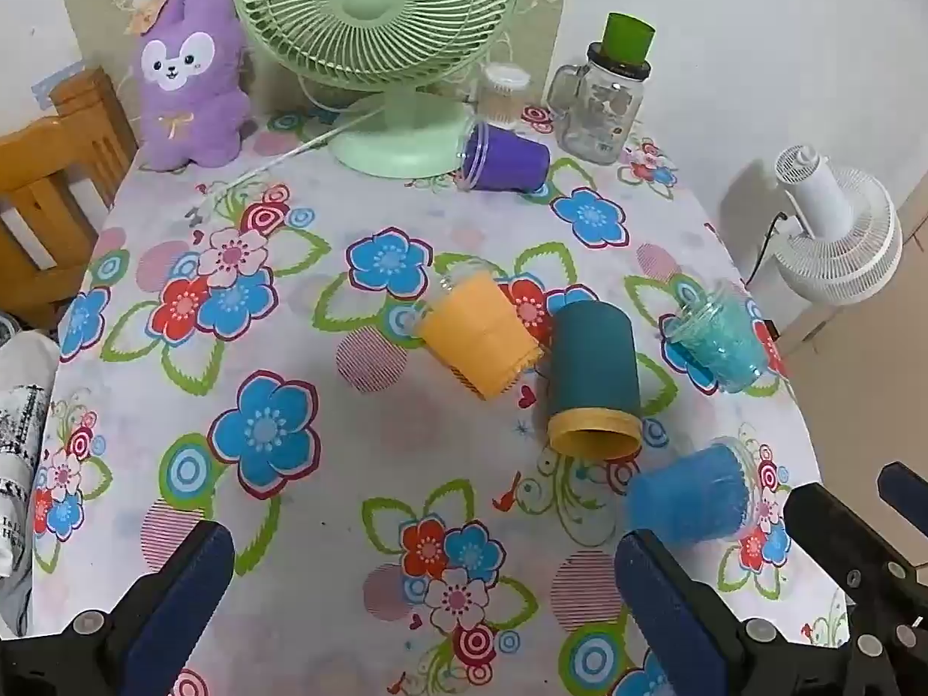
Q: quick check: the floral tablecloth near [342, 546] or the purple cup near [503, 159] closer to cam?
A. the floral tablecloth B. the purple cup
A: A
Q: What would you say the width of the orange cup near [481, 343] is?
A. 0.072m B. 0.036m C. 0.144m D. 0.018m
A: A
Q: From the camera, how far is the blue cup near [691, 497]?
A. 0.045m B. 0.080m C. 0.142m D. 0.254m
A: D
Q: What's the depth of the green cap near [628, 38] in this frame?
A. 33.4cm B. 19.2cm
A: A
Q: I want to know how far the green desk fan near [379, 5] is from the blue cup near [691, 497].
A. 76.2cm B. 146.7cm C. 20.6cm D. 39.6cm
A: D
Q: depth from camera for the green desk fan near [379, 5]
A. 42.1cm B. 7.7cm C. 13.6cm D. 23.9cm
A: D
